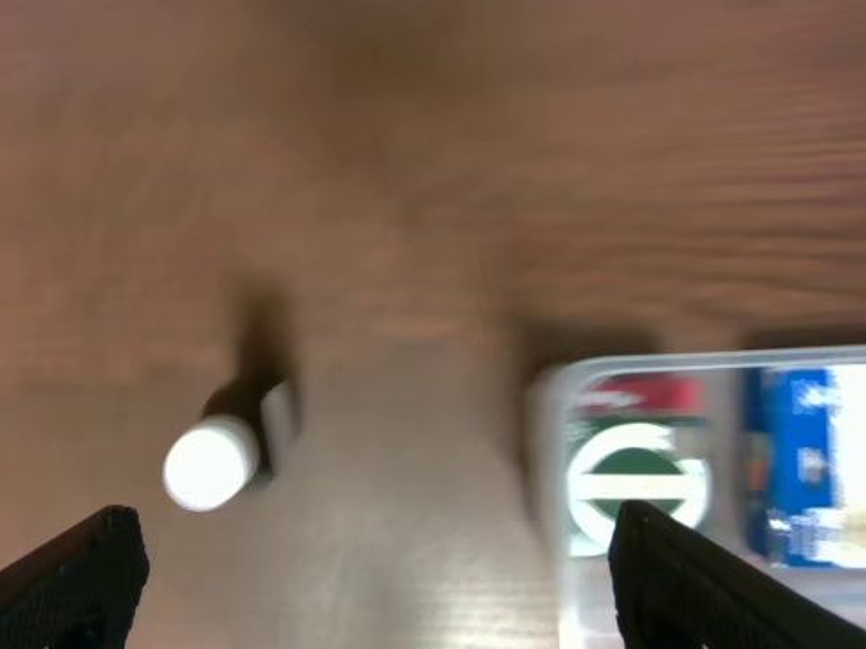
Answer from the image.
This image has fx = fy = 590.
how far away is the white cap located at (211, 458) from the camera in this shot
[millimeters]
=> 223
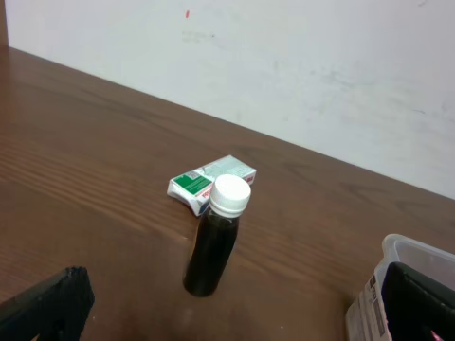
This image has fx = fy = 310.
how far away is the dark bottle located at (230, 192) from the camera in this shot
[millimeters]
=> 230
